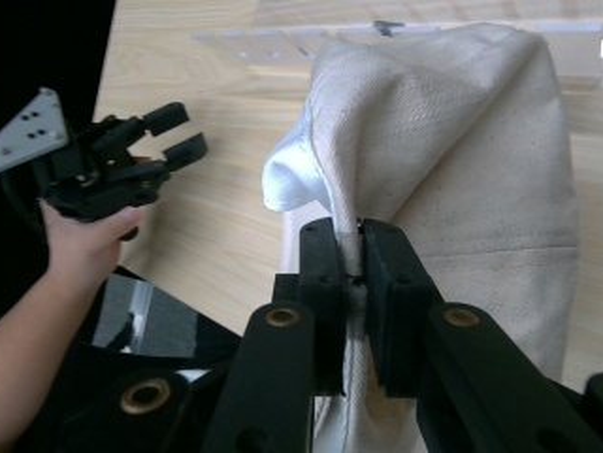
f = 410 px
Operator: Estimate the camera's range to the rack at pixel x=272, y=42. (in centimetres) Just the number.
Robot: 30.7
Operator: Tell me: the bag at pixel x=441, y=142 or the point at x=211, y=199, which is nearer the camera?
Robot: bag at pixel x=441, y=142
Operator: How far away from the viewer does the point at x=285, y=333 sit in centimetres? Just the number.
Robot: 6.7
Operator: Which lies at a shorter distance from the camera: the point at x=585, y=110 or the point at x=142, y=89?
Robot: point at x=585, y=110
